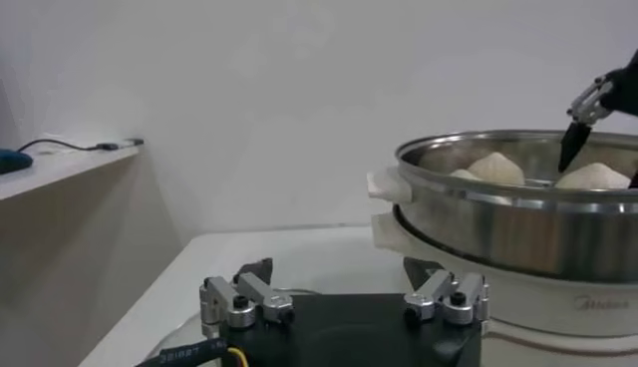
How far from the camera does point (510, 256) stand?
0.26 meters

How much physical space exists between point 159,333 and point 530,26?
794mm

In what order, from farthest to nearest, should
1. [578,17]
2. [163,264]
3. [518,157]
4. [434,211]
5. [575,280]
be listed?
[163,264], [578,17], [518,157], [434,211], [575,280]

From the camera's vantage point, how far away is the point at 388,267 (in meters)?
0.56

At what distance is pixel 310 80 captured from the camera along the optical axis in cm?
64.1

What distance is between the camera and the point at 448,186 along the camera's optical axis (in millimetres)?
285

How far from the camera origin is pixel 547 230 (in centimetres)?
24.3

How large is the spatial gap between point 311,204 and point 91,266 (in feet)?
1.83

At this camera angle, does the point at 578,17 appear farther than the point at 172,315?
Yes

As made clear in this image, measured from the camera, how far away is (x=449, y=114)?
64.8cm

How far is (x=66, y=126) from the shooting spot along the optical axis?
687 mm

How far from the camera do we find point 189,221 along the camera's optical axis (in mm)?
739

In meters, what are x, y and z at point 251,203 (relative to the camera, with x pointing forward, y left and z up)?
(0.722, 0.155, -0.038)

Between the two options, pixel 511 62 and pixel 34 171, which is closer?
pixel 34 171

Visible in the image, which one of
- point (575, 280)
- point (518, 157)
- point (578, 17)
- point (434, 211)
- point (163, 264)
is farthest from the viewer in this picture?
point (163, 264)

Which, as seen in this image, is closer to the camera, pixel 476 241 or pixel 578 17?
pixel 476 241

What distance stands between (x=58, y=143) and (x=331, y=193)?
0.55 metres

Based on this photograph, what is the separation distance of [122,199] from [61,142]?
0.16 m

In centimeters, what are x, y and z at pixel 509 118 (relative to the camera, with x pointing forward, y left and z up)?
(64.4, -37.2, 13.5)

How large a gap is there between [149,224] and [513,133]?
74.5 centimetres

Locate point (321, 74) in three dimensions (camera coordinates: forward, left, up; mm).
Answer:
(637, 1, 218)

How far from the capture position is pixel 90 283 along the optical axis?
0.79 meters

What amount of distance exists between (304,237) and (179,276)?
24.7 cm
